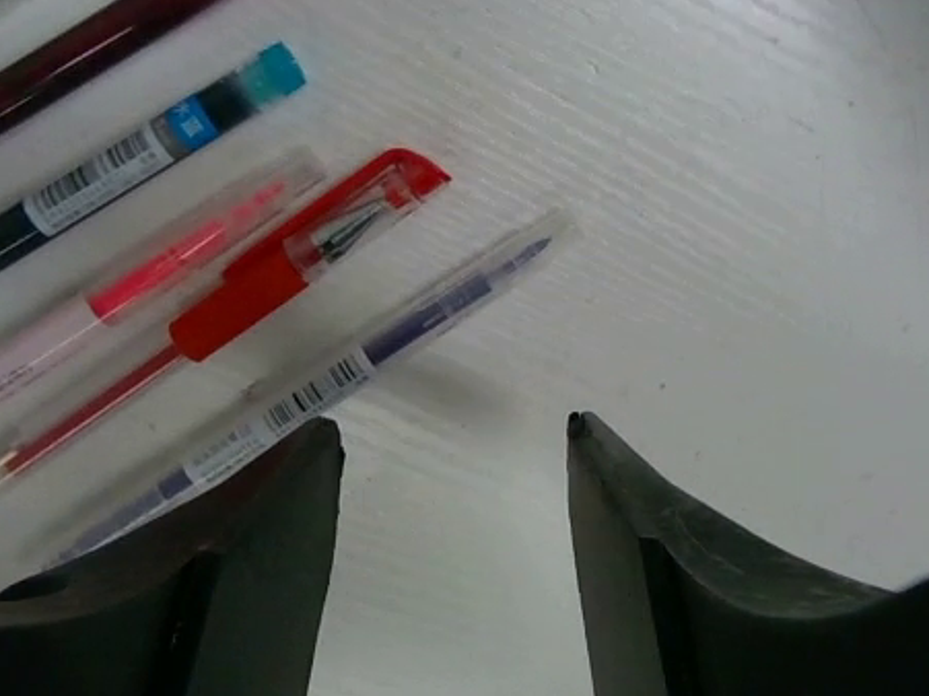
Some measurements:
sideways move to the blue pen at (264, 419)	left 1.7 inches
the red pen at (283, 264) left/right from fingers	left 1.4 inches
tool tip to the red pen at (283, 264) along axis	1.3 inches
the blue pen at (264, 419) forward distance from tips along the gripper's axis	0.8 inches
